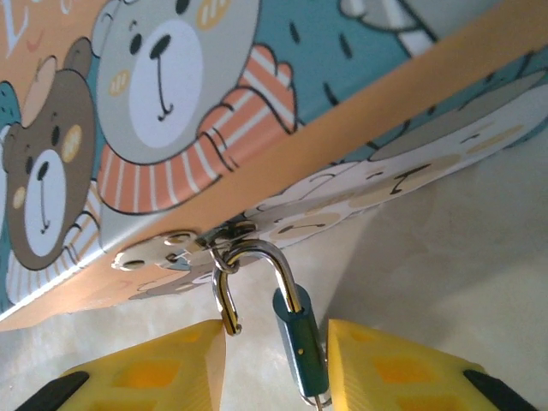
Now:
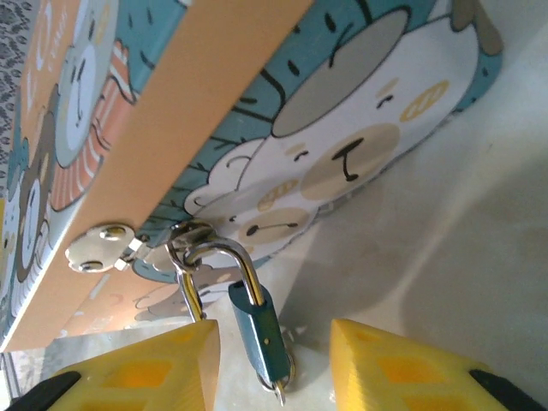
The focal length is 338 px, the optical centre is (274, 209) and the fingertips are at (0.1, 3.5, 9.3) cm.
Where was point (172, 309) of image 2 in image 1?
[168, 289]
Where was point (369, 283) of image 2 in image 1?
[414, 283]
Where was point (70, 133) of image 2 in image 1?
[142, 122]
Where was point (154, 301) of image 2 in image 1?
[157, 285]
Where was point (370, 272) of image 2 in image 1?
[416, 273]
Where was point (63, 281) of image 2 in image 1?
[95, 276]
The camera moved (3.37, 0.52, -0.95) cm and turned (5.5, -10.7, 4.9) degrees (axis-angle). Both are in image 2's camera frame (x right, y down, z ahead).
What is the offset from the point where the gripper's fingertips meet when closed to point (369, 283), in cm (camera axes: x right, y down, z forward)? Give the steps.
Same point in image 1: (414, 283)
Lens distortion: small
With the camera's turn undone = (414, 283) rotated by (-5.5, 10.7, -4.9) degrees = (509, 311)
Parallax in x = 509 - 369 = 140 px
Pixels from centre = 509 - 274 = 235 px
Depth = (focal length * move right - pixels from centre * move ahead) / parallax = (338 * 3.37 - 235 * (-0.95)) / 140 = (1139.06 - (-223.25)) / 140 = 1362.31 / 140 = 9.7 cm
Right of the camera = (x - centre x) * depth / focal length = (369 - 274) * 9.7 / 338 = 2.7 cm
Down from the camera = (y - centre y) * depth / focal length = (283 - 209) * 9.7 / 338 = 2.1 cm
From the fingertips = (right, down, depth) - fingertips = (2.7, 2.1, 9.7) - (0.1, 3.5, 9.3) = (2.6, -1.4, 0.4) cm
Would the fingertips close on that exact spot? maybe
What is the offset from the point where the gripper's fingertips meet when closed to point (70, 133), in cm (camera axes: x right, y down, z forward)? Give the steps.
Same point in image 1: (142, 122)
Lens distortion: small
With the camera's turn undone = (142, 122) rotated by (-5.5, 10.7, -4.9) degrees = (207, 168)
Parallax in x = 207 - 70 = 137 px
Pixels from centre = 207 - 274 = -67 px
Depth = (focal length * move right - pixels from centre * move ahead) / parallax = (338 * 3.37 - (-67) * (-0.95)) / 137 = (1139.06 - 63.65) / 137 = 1075.41 / 137 = 7.8 cm
Right of the camera = (x - centre x) * depth / focal length = (70 - 274) * 7.8 / 338 = -4.7 cm
Down from the camera = (y - centre y) * depth / focal length = (133 - 209) * 7.8 / 338 = -1.8 cm
From the fingertips = (right, down, depth) - fingertips = (-4.7, -1.8, 7.8) - (0.1, 3.5, 9.3) = (-4.8, -5.3, -1.5) cm
Would the fingertips close on that exact spot? no
